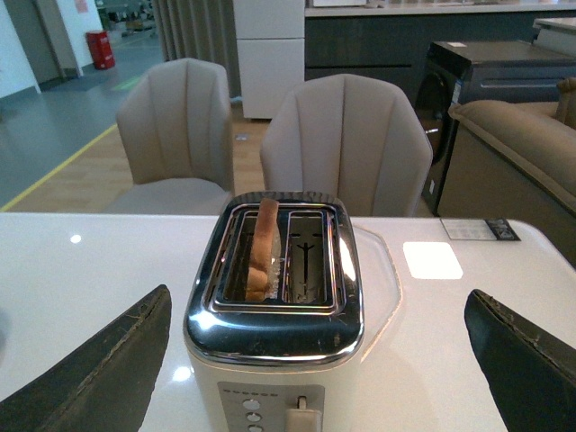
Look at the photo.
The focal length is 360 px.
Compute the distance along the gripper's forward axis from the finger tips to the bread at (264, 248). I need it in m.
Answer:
0.197
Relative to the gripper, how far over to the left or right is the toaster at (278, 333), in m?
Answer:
left 0.016
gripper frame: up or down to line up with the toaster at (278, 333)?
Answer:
down
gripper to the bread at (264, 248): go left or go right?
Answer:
left
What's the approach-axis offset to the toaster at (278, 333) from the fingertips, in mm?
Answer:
121
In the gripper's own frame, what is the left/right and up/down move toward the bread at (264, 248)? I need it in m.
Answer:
left 0.031; down 0.118
